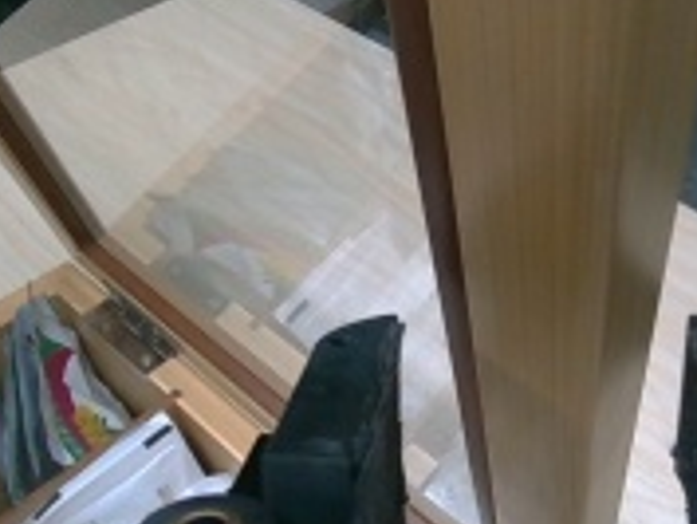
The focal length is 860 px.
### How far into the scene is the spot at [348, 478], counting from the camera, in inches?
Approximately 2.7 in.

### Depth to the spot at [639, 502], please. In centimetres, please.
32.3 cm, roughly.

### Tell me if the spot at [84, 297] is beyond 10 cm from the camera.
yes

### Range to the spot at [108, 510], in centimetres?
About 27.1 cm.

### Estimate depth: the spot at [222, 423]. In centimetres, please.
27.4 cm.

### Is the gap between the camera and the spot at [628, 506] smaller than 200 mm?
no

